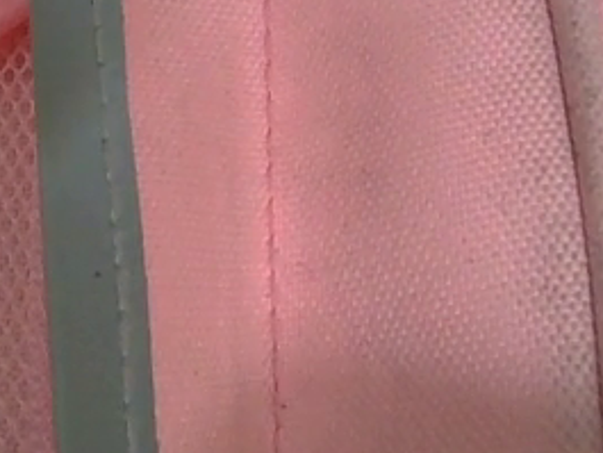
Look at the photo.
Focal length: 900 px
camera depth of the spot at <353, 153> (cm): 10.8
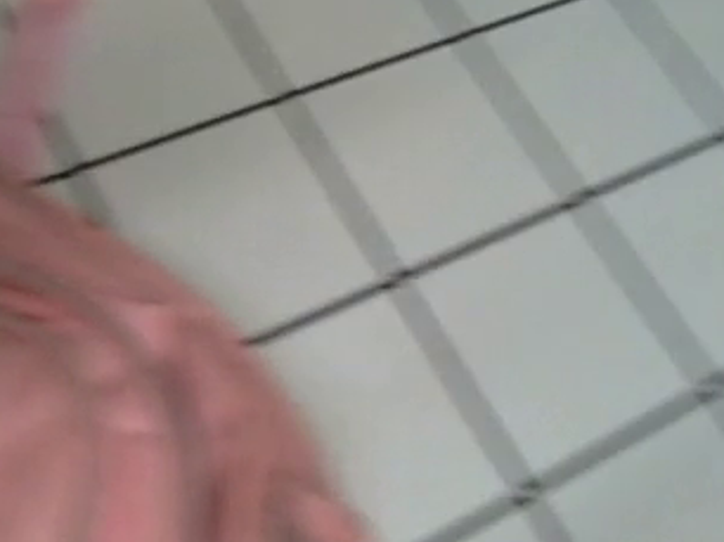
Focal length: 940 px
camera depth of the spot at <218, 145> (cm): 40.4
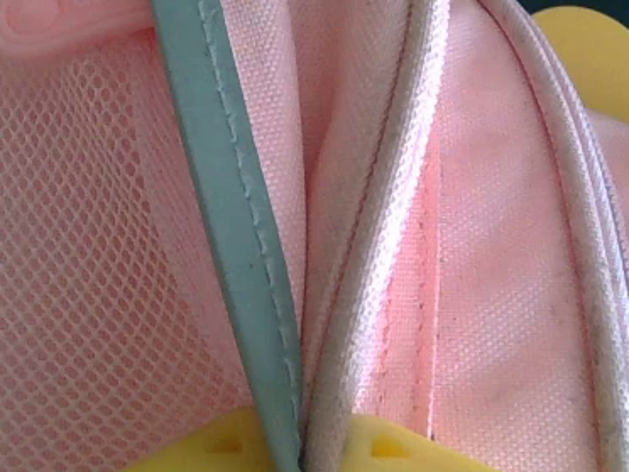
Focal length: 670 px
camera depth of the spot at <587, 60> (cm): 67.5
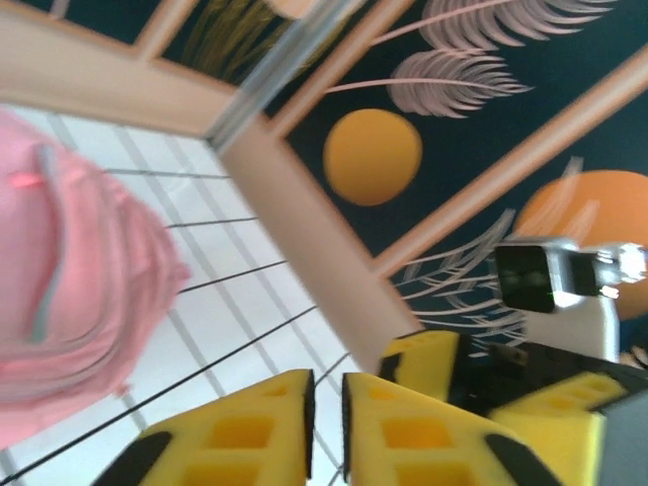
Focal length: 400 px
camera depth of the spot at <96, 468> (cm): 32.1
